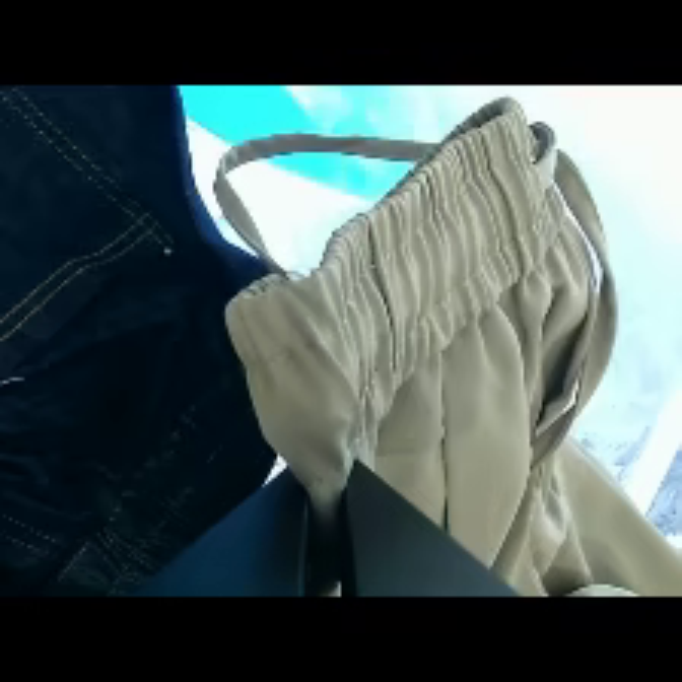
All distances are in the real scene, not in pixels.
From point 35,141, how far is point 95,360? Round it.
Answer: 4 inches
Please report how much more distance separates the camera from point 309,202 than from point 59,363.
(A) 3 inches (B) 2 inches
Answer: A
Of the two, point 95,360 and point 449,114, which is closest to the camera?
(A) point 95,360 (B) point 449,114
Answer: A
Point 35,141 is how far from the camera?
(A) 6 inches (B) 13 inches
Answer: B
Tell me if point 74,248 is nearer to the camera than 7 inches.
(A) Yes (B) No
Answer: B
